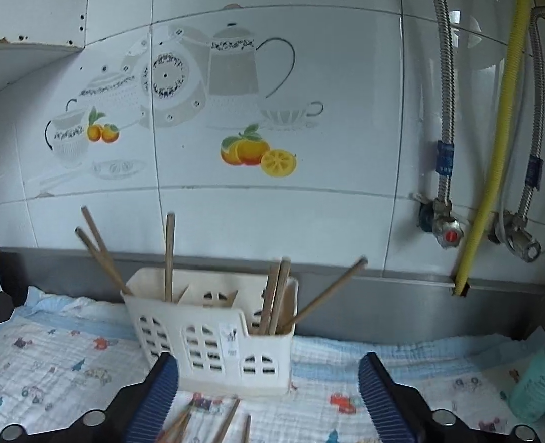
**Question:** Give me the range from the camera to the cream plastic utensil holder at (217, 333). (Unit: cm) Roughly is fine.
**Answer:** The cream plastic utensil holder at (217, 333) sits about 30 cm away.

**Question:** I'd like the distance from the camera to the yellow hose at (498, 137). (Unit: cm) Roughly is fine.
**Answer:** It's 29 cm away.

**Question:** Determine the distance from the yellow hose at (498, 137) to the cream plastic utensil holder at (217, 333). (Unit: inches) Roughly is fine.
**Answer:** Somewhere around 16 in.

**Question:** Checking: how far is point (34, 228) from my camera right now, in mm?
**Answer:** It's 498 mm away.

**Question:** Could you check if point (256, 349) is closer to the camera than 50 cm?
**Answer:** Yes.

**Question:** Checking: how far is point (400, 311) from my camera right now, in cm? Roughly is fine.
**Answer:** Estimated at 41 cm.

